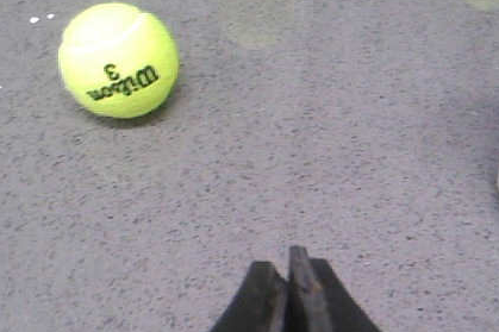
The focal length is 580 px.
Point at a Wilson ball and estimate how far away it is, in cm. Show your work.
Position in the image: (119, 55)
Opposite edges: (58, 60), (178, 60)
Apparent size = 178 − 58 = 120 px
Real size ≈ 6.8 cm
Depth = focal length × real size / apparent size = 580 × 6.8 / 120 = 32.9 cm
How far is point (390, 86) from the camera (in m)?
0.419
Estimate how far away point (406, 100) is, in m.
0.409
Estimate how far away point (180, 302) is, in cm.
29.3
